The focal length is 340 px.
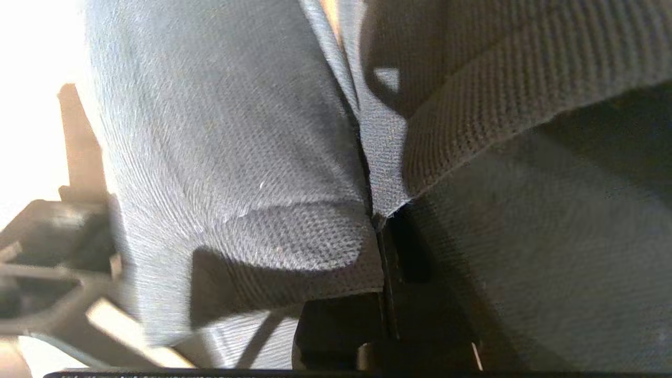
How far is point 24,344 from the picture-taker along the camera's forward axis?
255 millimetres

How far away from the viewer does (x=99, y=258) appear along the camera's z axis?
1.298ft

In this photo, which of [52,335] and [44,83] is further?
[44,83]

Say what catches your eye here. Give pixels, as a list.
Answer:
- slippers [236, 173]

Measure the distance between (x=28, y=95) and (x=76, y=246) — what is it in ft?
0.698

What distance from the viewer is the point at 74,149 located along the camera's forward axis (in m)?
0.446

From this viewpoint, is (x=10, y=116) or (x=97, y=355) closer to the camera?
(x=97, y=355)

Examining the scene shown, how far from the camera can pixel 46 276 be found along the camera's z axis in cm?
32.1

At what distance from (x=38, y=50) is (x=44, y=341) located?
13.64 inches

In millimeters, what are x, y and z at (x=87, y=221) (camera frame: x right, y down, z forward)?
(-297, 38, 398)

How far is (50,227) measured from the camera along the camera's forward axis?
0.378 m

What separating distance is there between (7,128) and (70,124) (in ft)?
0.291

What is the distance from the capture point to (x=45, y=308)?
0.306 metres

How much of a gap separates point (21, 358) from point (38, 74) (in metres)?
0.338

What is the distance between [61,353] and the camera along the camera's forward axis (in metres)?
0.257

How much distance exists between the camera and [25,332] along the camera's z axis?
25.6 centimetres

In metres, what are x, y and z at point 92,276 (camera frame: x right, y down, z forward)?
(-0.239, 0.085, 0.326)
